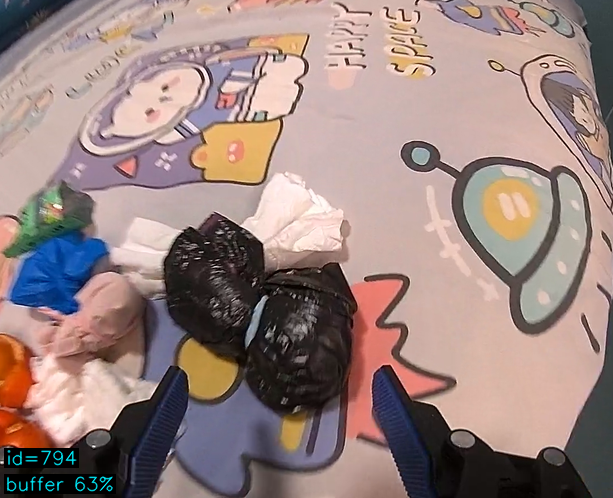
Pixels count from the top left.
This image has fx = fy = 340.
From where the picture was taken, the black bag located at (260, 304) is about sixteen centimetres away.
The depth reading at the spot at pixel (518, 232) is twenty-one centimetres.
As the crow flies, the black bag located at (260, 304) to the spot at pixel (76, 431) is fifteen centimetres.
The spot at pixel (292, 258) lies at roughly nineteen centimetres from the camera.
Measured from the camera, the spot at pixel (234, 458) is fifteen centimetres away.
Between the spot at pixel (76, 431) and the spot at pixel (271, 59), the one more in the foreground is the spot at pixel (76, 431).
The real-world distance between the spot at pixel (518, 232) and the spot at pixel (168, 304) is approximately twenty-three centimetres.
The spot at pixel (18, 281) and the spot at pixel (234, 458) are twenty centimetres apart.
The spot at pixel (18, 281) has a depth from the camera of nineteen centimetres.
